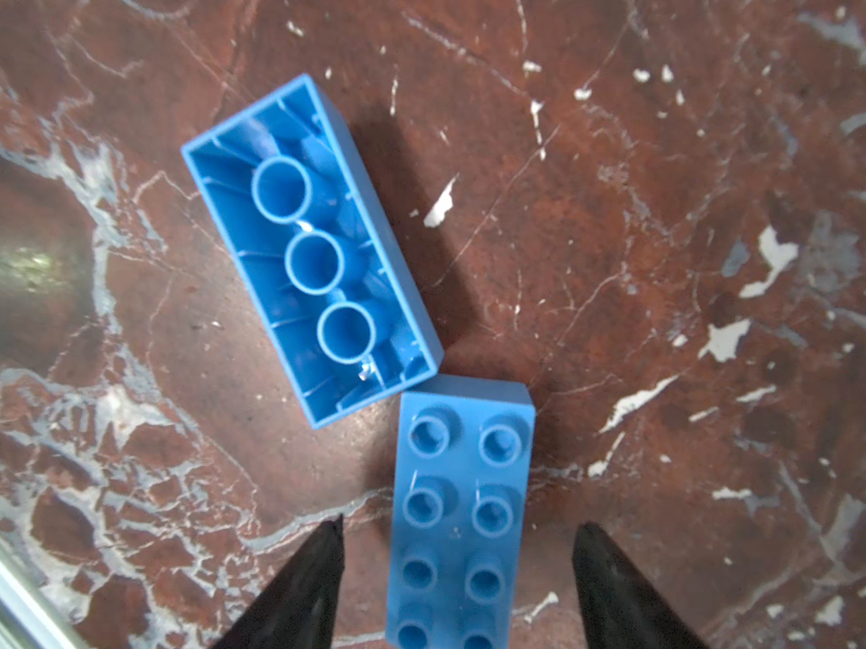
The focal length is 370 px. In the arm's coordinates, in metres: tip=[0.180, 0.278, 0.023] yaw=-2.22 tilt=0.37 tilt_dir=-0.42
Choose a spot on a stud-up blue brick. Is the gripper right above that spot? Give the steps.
Stud-up blue brick: pixel (461, 451)
Where the gripper would land: (449, 538)
Error right in the image ≈ 0.004 m
Error up in the image ≈ 0.024 m
Image right, in the arm's axes = (cos(yaw), sin(yaw)) = (cos(-2.22), sin(-2.22)) = (-0.605, -0.797)
Image up, in the arm's axes = (-sin(yaw), cos(yaw)) = (0.797, -0.605)
Move = error right × image right + error up × image up = 0.004 × (-0.605, -0.797) + 0.024 × (0.797, -0.605) = (0.017, -0.018) m
New position = tip + move = (0.180, 0.278) + (0.017, -0.018) = (0.197, 0.260) m
Distance to move = √(0.017² + (-0.018)²) = 0.025 m
Lined up (within 0.02 m)? 0.025 ≥ 0.02, so no
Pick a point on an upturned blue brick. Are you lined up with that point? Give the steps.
Upturned blue brick: pixel (313, 249)
Where the gripper would land: (449, 538)
Error right in the image ≈ -0.031 m
Error up in the image ≈ 0.068 m
Image right, in the arm's axes = (cos(yaw), sin(yaw)) = (cos(-2.22), sin(-2.22)) = (-0.605, -0.797)
Image up, in the arm's axes = (-sin(yaw), cos(yaw)) = (0.797, -0.605)
Move = error right × image right + error up × image up = -0.031 × (-0.605, -0.797) + 0.068 × (0.797, -0.605) = (0.073, -0.016) m
New position = tip + move = (0.180, 0.278) + (0.073, -0.016) = (0.253, 0.262) m
Distance to move = √(0.073² + (-0.016)²) = 0.075 m
Lined up (within 0.02 m)? 0.075 ≥ 0.02, so no
